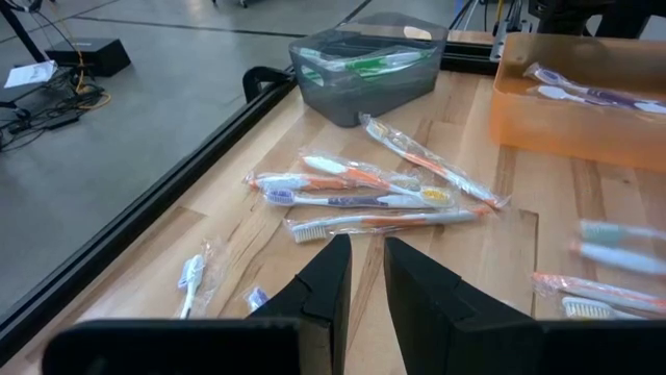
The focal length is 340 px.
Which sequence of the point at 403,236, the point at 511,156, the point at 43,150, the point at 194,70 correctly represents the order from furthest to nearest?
1. the point at 194,70
2. the point at 43,150
3. the point at 511,156
4. the point at 403,236

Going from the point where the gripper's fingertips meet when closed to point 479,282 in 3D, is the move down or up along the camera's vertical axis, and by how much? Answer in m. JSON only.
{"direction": "down", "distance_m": 0.056}

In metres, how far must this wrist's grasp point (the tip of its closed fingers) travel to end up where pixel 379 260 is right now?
0.194

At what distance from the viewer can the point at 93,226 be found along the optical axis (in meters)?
1.587

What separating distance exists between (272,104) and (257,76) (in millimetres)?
60

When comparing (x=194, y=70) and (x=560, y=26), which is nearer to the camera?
(x=560, y=26)

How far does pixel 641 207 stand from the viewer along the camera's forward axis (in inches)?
12.28

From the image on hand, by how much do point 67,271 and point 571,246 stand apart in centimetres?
44.7

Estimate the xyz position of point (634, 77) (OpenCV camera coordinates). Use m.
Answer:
(0.392, -0.149, 0.439)

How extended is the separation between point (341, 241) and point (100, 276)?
0.309 metres

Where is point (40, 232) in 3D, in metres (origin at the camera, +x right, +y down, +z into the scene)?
(-1.406, 0.200, 1.584)

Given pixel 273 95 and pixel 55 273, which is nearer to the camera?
pixel 55 273

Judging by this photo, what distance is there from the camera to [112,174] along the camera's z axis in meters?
1.860

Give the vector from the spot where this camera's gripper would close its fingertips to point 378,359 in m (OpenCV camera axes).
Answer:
(0.020, 0.100, 0.127)

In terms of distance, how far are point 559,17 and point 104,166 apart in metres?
2.202

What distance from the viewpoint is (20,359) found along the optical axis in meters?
0.259

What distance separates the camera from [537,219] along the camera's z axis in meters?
0.313

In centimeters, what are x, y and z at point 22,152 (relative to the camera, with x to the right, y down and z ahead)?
(-196.2, -23.8, 208.6)

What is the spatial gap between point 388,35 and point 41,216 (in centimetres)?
196.2

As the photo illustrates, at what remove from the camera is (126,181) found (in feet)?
5.918

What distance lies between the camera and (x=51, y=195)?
5.834 feet

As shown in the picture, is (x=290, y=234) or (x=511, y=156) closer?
(x=290, y=234)

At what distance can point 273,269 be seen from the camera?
0.299m

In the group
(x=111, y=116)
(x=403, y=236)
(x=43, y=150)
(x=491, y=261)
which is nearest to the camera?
(x=491, y=261)

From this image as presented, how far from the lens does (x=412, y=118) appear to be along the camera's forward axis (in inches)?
17.78

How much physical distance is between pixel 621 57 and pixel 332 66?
0.378 m

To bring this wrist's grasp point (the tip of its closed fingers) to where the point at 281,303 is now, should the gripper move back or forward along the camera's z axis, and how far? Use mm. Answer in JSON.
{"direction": "back", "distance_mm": 46}
